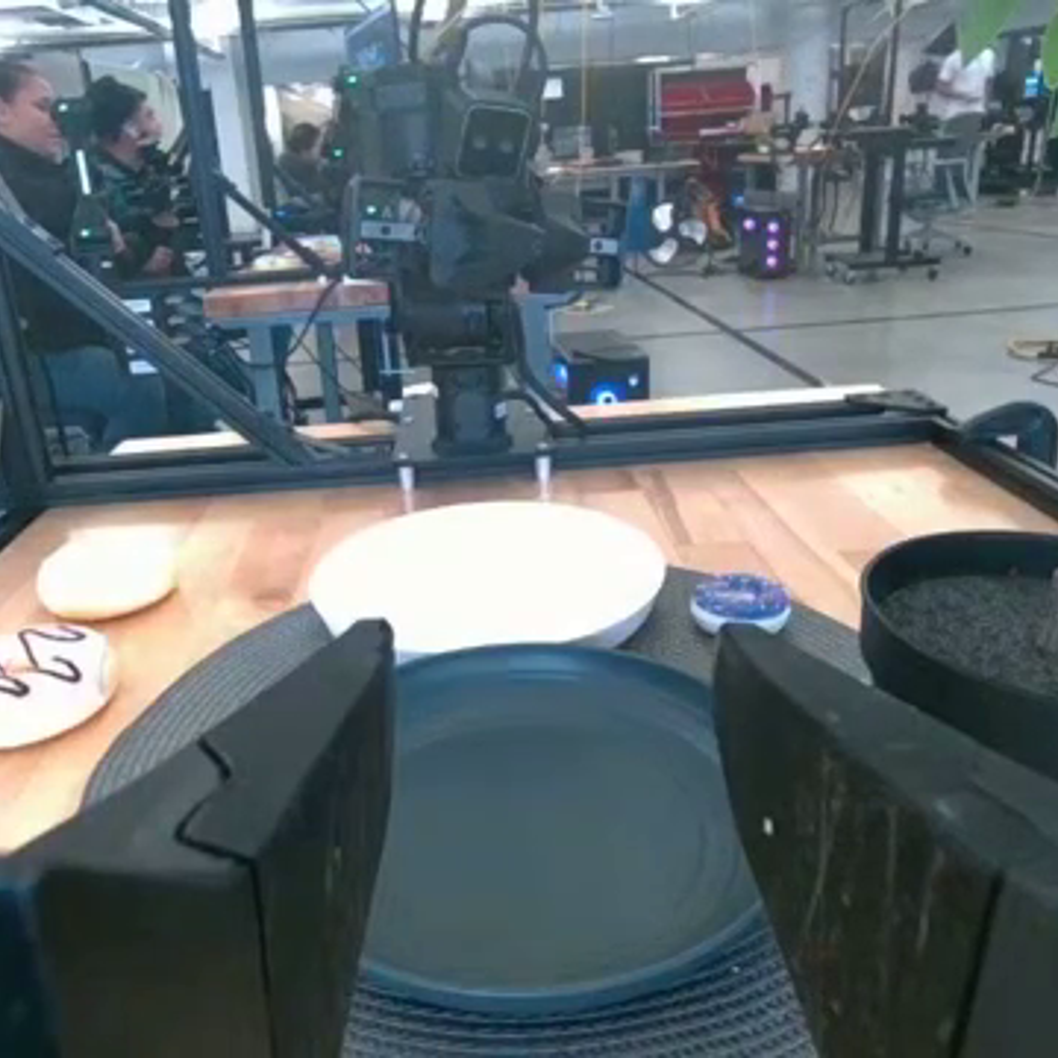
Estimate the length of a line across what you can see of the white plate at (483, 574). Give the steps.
Physical span ~ 19.5 cm
Opposite edges: (309, 591), (664, 566)
Apparent span = sqrt((664 - 309)**2 + (591 - 566)**2) = 356 px
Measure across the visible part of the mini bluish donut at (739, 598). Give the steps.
Physical span ~ 4.9 cm
Opposite edges: (692, 603), (789, 603)
Apparent span = 789 - 692 = 97 px
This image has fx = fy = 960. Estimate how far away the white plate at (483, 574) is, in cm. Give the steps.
Depth = focal length * physical span / apparent span = 960 * 19.5 / 356 = 52.6 cm
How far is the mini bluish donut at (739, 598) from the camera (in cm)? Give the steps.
Depth = focal length * physical span / apparent span = 960 * 4.9 / 97 = 48.5 cm
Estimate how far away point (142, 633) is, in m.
0.548
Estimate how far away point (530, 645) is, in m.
0.431
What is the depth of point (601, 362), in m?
2.890
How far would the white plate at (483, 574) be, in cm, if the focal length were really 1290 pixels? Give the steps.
Depth = focal length * physical span / apparent span = 1290 * 19.5 / 356 = 70.7 cm
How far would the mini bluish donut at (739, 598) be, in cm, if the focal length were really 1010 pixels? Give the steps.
Depth = focal length * physical span / apparent span = 1010 * 4.9 / 97 = 51.0 cm
